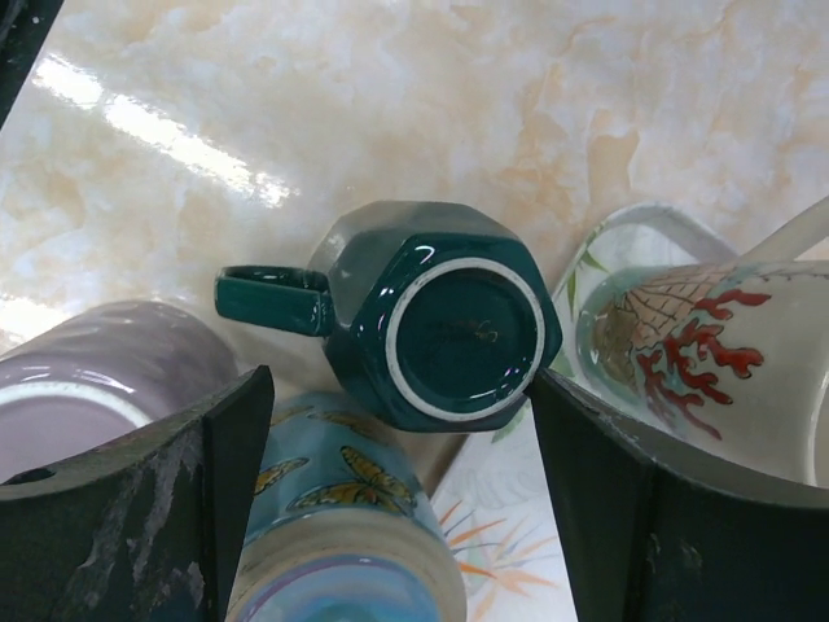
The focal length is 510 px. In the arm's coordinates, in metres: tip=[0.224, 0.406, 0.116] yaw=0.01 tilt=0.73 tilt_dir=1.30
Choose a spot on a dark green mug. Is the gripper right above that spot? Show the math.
Dark green mug: pixel (424, 297)
Where the gripper would land: (401, 384)
Error right in the picture ~ 0.003 m
Error up in the picture ~ 0.027 m
Picture right, in the arm's axes = (cos(yaw), sin(yaw)) = (cos(0.01), sin(0.01)) = (1.000, 0.010)
Picture up, in the arm's axes = (-sin(yaw), cos(yaw)) = (-0.010, 1.000)
Move = error right * picture right + error up * picture up = 0.003 * (1.000, 0.010) + 0.027 * (-0.010, 1.000) = (0.003, 0.027) m
Goal = tip + move = (0.224, 0.406) + (0.003, 0.027) = (0.227, 0.433) m
Distance to move = sqrt(0.003**2 + 0.027**2) = 0.027 m
Lined up (within 0.02 m)? 0.027 >= 0.02, so no
